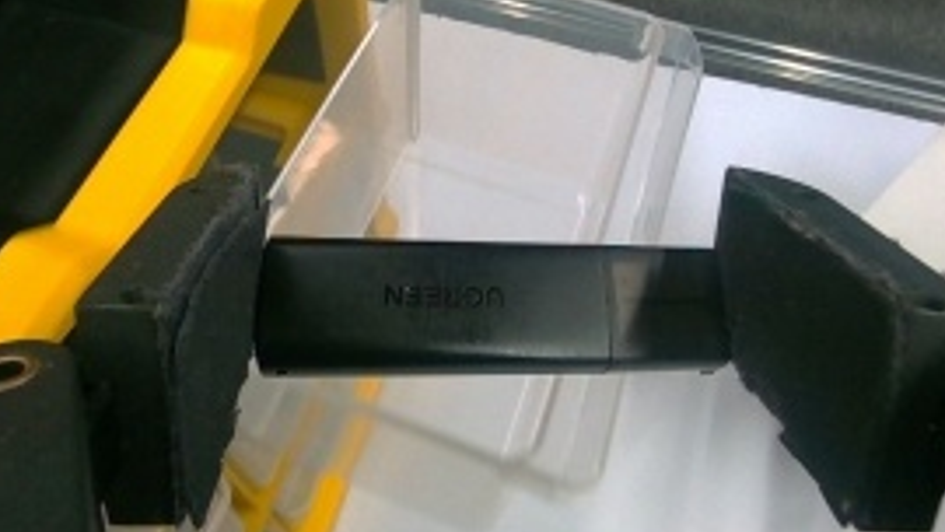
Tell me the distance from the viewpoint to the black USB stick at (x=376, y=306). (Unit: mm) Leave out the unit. 87
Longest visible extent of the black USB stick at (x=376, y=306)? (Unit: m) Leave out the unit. 0.054
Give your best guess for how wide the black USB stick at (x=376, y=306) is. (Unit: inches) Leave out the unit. 0.6
